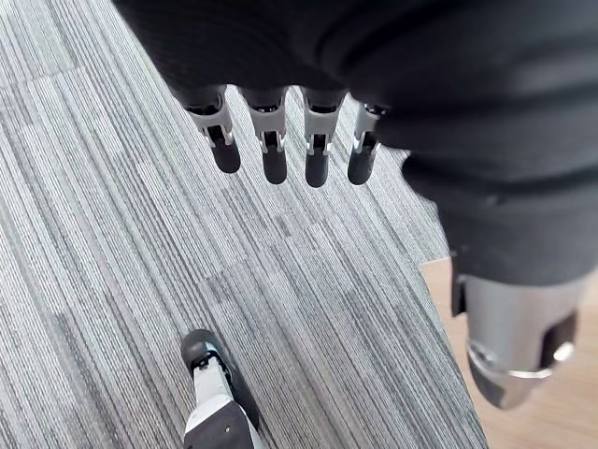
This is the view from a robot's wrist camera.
What's the z-distance of the surface at x=287, y=353 from the camera, in inches? Roughly is fine. Digits only.
=> 20
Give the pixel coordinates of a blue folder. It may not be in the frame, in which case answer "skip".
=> skip
